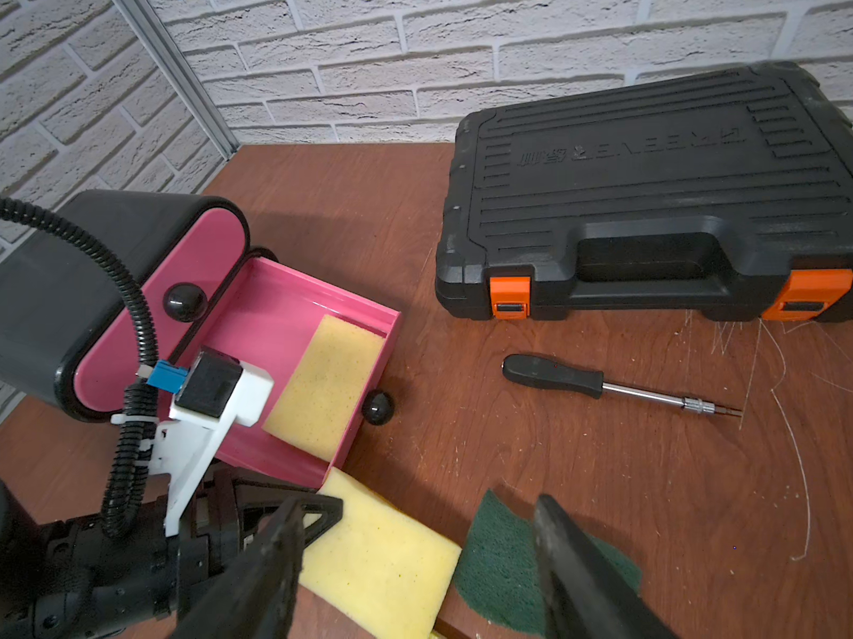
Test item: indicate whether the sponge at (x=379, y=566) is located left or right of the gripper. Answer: left
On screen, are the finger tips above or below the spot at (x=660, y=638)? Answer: above
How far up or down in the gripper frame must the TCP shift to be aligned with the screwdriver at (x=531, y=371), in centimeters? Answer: 10.1 down
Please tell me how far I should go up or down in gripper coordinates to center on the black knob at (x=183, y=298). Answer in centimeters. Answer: 3.1 down
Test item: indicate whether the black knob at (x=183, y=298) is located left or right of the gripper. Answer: left
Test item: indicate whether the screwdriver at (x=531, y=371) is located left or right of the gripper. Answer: right
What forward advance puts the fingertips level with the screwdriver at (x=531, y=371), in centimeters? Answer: 20.7
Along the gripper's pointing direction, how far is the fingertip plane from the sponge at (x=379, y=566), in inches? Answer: 3.8
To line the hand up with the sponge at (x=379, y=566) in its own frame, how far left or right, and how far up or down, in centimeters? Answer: 3.1 left, 18.6 down
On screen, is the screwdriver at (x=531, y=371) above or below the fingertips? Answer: above
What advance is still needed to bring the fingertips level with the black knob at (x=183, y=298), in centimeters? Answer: 19.9
